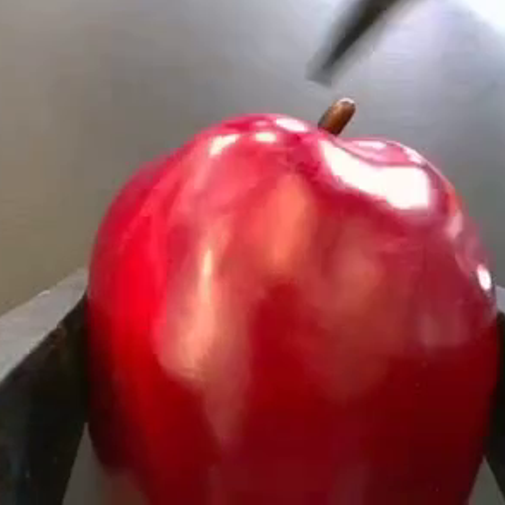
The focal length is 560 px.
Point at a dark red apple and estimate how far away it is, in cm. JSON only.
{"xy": [294, 315], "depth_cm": 7.2}
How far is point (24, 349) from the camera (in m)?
0.072
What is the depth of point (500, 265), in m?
0.198
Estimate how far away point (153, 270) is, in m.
0.079
